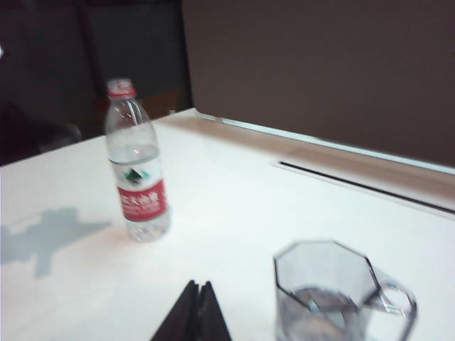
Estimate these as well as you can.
Give me the width of the bottle located at x=133, y=150, please.
6.0cm
Give me the width of the label located at x=139, y=180, please.
5.8cm
Length of the bottle located at x=133, y=150?
22.5cm
